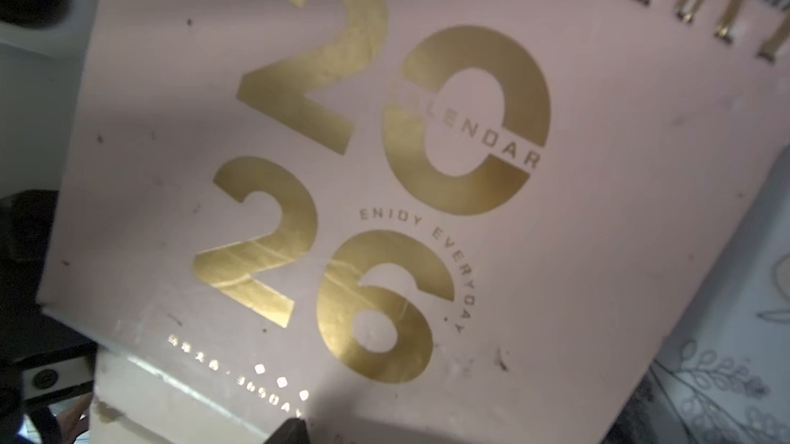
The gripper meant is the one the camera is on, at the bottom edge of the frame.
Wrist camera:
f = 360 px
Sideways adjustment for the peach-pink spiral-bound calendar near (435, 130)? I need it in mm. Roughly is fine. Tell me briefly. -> Approximately 2 millimetres to the left.
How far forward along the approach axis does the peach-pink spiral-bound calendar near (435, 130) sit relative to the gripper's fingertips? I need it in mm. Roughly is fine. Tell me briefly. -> 11 millimetres forward.
